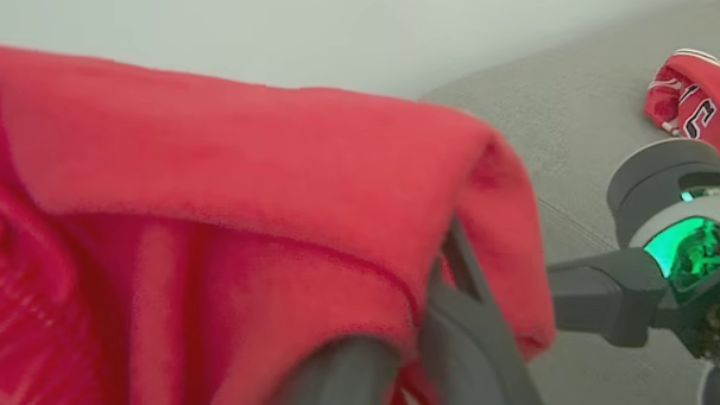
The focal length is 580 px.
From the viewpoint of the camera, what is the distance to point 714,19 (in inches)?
31.73

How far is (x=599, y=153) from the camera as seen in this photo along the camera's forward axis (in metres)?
0.500

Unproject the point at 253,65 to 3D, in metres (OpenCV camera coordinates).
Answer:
(-0.106, -0.140, 0.600)

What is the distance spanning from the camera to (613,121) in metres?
0.535

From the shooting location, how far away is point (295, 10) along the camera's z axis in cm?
58.9

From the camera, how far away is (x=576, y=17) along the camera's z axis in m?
0.925

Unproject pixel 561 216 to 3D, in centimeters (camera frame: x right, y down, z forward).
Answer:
(17.0, 1.2, 47.1)

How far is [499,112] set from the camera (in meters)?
0.567

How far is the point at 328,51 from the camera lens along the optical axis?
2.130ft

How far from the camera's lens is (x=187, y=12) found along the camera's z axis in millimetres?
522

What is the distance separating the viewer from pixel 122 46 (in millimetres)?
505

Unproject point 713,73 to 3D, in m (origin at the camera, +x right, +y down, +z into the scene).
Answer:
(0.325, -0.119, 0.492)
